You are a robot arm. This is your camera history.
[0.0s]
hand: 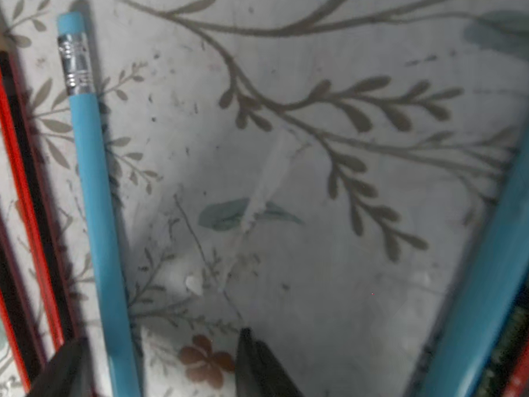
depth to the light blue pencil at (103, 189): 9.6 cm
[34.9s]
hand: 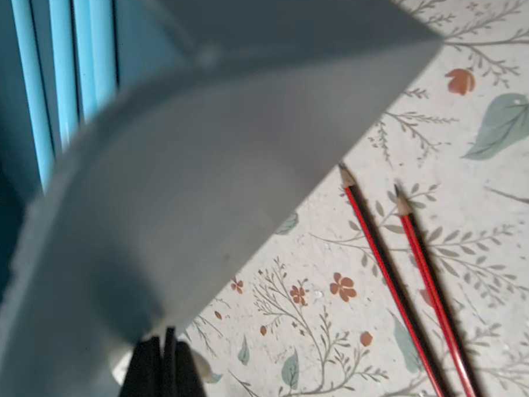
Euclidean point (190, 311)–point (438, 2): 17.7 cm
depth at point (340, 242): 26.5 cm
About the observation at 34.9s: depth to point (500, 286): 21.8 cm
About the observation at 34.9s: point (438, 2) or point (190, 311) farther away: point (438, 2)
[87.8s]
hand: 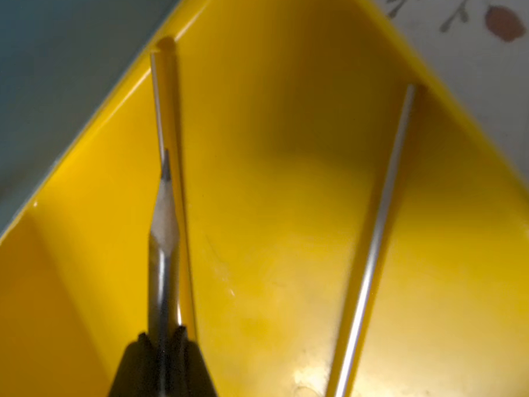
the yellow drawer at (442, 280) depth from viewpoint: 13.4 cm
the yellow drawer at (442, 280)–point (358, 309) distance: 2.5 cm
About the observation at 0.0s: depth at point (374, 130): 9.2 cm
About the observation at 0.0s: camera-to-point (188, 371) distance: 10.9 cm
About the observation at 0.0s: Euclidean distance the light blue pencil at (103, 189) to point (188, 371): 5.1 cm
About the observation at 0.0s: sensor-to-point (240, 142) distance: 9.4 cm
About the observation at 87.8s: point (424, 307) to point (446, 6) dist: 8.2 cm
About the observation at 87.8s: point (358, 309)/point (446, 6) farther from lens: point (358, 309)
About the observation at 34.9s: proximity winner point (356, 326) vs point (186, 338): point (356, 326)
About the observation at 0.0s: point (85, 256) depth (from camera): 10.4 cm
